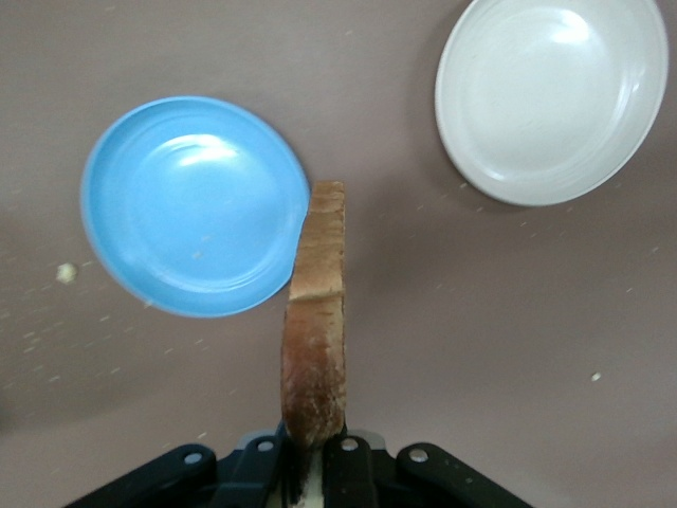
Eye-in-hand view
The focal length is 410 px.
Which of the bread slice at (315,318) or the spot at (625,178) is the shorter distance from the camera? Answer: the bread slice at (315,318)
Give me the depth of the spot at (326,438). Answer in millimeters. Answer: 119 mm
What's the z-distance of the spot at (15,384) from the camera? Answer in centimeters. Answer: 43.3 cm
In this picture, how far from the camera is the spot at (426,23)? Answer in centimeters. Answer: 34.7 cm
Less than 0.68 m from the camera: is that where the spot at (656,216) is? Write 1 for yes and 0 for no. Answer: 1
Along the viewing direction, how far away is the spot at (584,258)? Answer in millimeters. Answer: 419 mm
